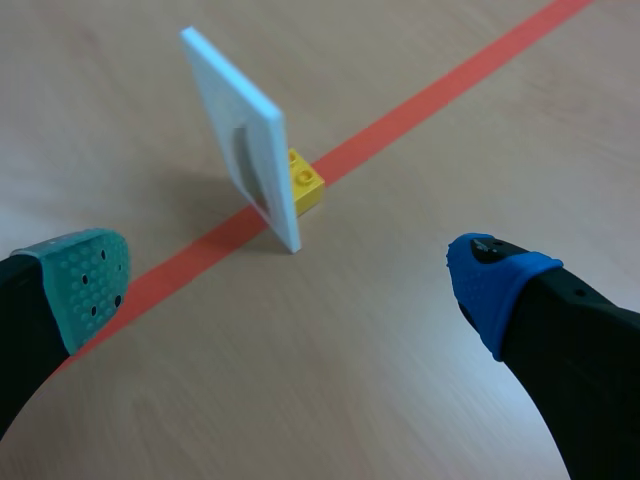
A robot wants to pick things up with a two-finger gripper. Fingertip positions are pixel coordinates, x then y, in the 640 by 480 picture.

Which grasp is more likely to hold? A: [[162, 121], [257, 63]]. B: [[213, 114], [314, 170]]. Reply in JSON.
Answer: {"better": "A", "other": "finger_hits_object"}

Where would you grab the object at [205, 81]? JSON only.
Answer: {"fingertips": [[191, 75], [298, 186]]}

